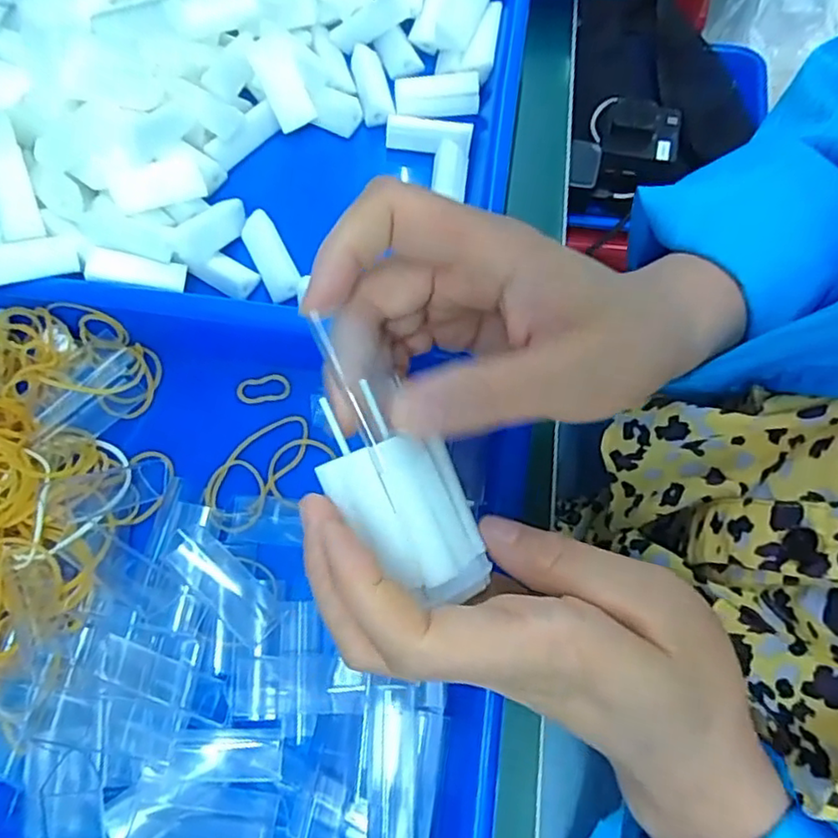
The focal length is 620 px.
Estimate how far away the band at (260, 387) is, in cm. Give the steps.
Endpoints: (236, 394), (290, 385)
Physical size ≈ 2.7 cm
Size in the image = √((290 - 236)² + (394 - 385)²) = 55 px
Distance from the camera = focal length · physical size / size in the image = 620 · 2.7 / 55 = 30.4 cm
